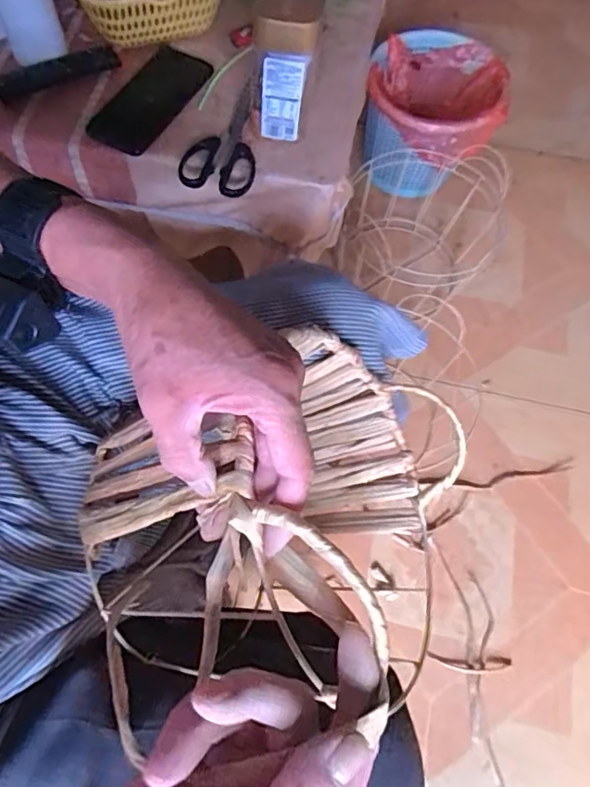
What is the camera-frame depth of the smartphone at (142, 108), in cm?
63.7
